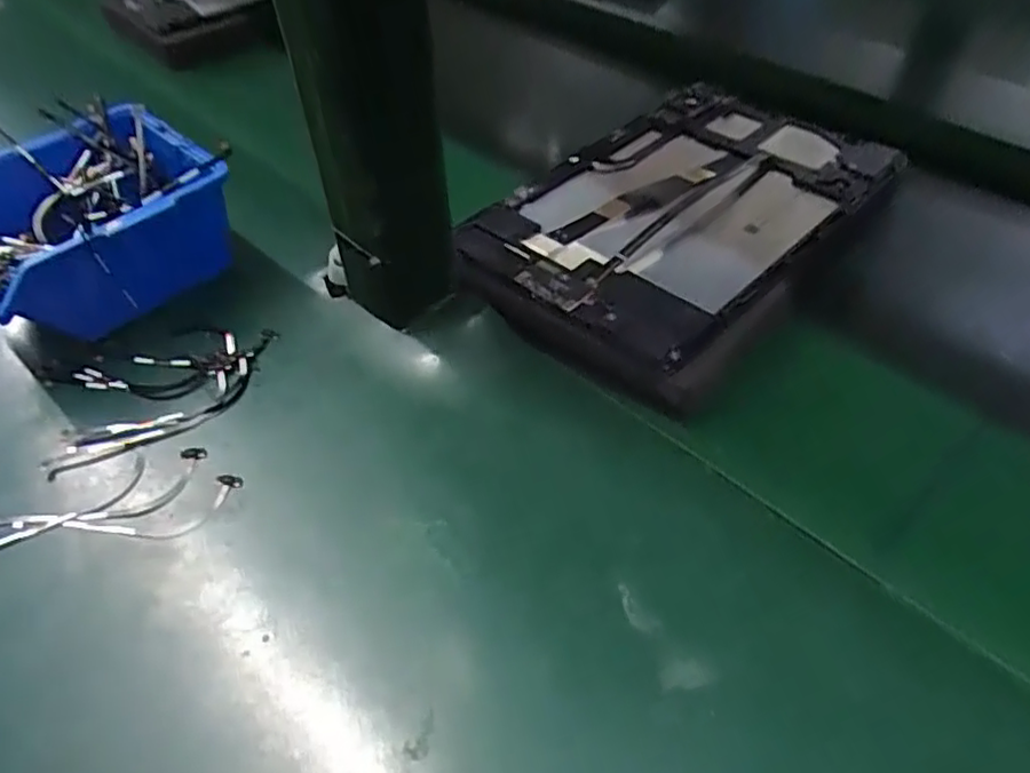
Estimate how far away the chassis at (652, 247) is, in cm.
39.9
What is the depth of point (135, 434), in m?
0.34
